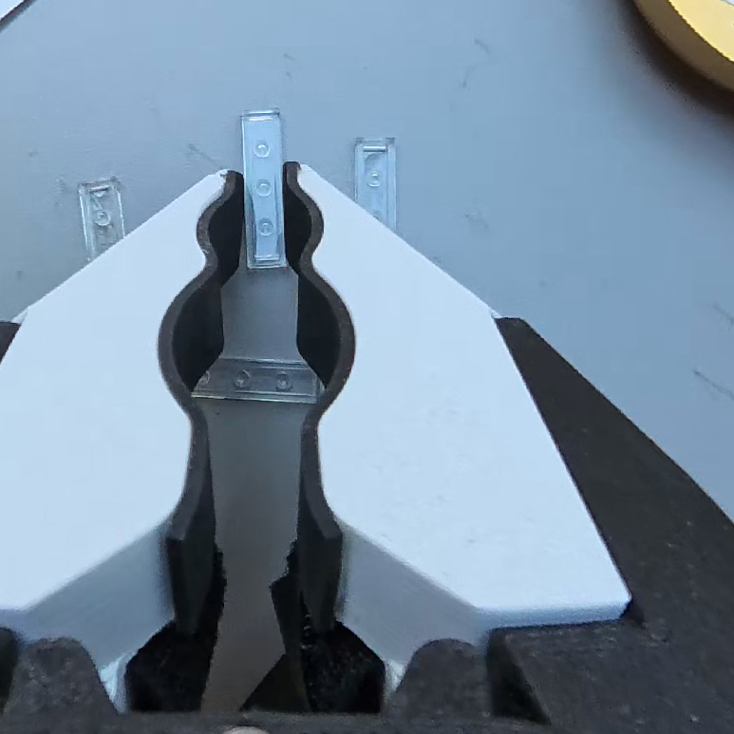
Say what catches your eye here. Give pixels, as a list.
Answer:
- clear narrow plate (263, 201)

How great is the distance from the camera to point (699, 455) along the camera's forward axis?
0.158 meters

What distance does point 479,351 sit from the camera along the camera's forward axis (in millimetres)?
94

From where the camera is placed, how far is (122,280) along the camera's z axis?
99 millimetres

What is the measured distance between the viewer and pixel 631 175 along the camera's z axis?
0.155 metres

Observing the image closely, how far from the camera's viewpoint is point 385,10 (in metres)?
0.150
